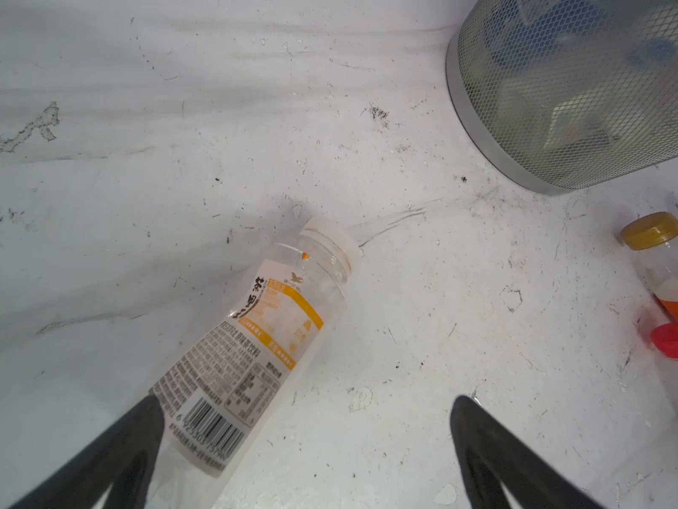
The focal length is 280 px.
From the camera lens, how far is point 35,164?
0.15 meters

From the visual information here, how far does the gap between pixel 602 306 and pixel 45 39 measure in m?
0.51

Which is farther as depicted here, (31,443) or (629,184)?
(629,184)

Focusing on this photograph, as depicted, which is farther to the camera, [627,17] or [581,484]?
[581,484]

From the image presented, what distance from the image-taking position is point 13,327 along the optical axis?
0.13 m

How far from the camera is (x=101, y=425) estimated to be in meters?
0.14

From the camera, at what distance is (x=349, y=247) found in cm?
16.6

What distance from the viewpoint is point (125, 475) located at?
7.4cm

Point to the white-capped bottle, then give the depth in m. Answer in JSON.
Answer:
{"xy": [262, 348], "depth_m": 0.123}

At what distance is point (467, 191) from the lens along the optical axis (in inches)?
11.11

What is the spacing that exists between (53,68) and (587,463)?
48.2 cm

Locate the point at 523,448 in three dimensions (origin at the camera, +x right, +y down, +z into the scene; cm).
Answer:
(4.5, 4.5, 7.7)

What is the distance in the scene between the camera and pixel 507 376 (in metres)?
0.25

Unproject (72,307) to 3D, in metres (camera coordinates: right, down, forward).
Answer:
(-0.148, 0.028, 0.144)

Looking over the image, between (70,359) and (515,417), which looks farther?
(515,417)

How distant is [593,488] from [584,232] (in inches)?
8.71

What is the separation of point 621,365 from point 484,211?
19.0 centimetres

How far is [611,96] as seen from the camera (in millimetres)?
224
